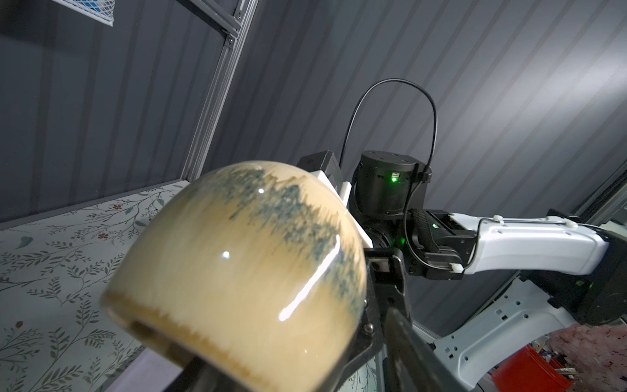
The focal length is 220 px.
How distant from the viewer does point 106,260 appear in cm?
39.2

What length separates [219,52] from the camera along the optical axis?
61.2 centimetres

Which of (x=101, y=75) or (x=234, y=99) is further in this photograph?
(x=234, y=99)

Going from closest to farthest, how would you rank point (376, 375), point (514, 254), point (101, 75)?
1. point (514, 254)
2. point (101, 75)
3. point (376, 375)

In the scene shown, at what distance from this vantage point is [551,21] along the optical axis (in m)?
0.485

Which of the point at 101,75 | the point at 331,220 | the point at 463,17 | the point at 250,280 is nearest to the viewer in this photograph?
the point at 250,280

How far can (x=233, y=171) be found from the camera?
0.274 ft

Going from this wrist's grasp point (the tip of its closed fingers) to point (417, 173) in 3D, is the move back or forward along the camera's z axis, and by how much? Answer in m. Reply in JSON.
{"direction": "forward", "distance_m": 0.129}

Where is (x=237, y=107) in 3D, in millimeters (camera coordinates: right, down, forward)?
(-236, -257, 680)

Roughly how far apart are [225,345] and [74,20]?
0.520 meters

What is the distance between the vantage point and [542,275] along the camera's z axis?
0.335 metres

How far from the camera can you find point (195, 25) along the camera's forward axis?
508 millimetres

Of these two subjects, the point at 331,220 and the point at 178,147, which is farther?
the point at 178,147

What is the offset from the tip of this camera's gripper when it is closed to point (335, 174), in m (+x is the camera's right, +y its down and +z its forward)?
(0.017, -0.066, 0.073)

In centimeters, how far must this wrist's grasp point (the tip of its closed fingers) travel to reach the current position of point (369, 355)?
9.5

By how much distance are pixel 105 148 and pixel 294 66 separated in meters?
0.485

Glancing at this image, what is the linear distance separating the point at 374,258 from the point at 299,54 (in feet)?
1.978

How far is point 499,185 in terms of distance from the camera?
583 mm

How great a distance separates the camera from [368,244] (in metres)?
0.186

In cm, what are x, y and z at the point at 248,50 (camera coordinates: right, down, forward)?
(-18.9, -39.2, 63.3)

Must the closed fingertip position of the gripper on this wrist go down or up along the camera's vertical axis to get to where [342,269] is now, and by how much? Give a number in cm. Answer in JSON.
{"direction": "up", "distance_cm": 2.7}

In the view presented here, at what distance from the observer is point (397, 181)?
8.46 inches

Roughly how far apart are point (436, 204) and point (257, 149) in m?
0.557

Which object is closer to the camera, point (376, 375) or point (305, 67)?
point (376, 375)

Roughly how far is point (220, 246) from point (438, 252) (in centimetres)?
24.7

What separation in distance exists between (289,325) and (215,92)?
738mm

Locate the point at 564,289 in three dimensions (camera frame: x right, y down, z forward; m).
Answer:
(0.352, 0.123, 0.308)
